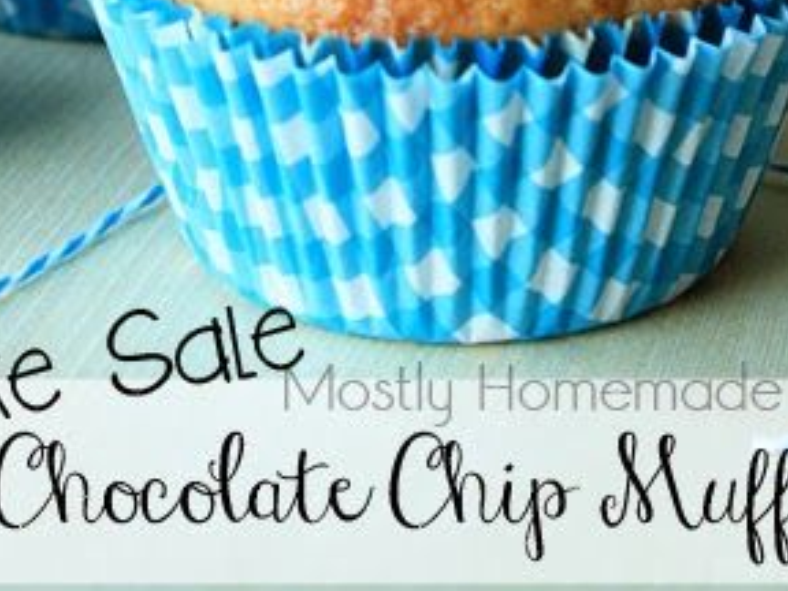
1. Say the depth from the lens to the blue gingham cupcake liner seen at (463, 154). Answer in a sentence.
The photo places the blue gingham cupcake liner seen at (463, 154) at a depth of 366 millimetres.
